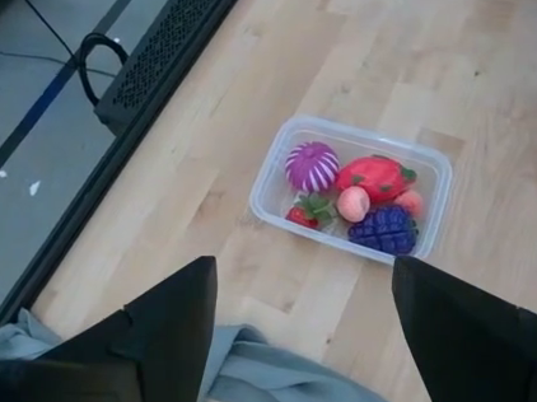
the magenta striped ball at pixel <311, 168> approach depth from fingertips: 30.4 centimetres.
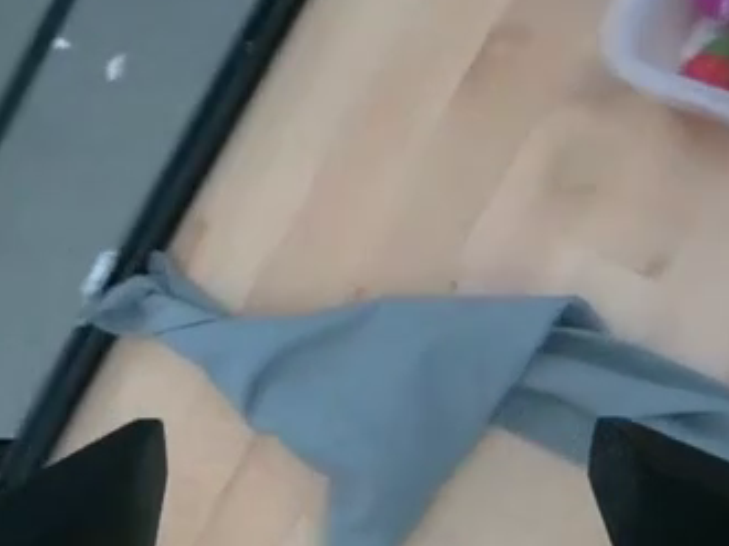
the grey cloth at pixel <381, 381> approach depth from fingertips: 21.4 centimetres.
